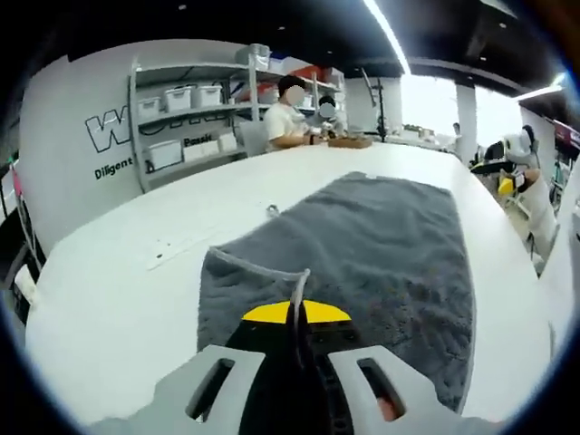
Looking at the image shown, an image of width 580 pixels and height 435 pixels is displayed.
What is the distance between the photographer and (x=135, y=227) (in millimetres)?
365

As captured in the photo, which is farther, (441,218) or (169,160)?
(169,160)

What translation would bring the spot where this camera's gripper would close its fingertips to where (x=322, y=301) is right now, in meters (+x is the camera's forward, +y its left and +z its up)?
(0.047, -0.030, -0.030)

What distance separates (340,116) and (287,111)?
3.37 metres

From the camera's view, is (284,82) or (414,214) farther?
(284,82)

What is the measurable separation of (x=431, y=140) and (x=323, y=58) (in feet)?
10.25

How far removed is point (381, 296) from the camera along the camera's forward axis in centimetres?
16.5

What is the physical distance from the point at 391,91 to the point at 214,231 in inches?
250.80

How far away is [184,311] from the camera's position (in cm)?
16.7

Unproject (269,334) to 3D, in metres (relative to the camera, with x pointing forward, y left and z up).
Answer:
(0.076, 0.011, -0.054)

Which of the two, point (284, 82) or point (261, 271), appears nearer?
point (261, 271)

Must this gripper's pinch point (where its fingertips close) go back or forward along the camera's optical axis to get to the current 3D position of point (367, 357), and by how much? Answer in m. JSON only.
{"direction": "back", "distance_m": 0.065}

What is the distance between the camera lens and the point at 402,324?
0.13 meters

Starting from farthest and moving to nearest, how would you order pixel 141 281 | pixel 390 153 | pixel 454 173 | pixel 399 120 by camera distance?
1. pixel 399 120
2. pixel 390 153
3. pixel 454 173
4. pixel 141 281

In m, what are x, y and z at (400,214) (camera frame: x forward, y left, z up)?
(0.310, -0.192, 0.006)

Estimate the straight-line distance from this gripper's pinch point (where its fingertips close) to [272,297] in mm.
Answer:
64

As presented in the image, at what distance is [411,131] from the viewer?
9.402 ft

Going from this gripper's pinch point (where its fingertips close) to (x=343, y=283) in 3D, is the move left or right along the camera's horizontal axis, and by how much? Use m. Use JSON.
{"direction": "right", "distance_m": 0.055}

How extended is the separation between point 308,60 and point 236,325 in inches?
202.24

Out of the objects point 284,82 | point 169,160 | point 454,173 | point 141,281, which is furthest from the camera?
point 169,160

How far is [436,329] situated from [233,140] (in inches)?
105.29

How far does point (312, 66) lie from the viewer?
371.4 centimetres

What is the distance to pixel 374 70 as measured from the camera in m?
4.03

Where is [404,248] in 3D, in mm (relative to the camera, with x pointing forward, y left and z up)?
(226, -149, -42)

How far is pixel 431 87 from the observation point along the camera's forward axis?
341.4cm

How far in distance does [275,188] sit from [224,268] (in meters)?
0.33

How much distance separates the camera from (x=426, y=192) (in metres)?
0.40
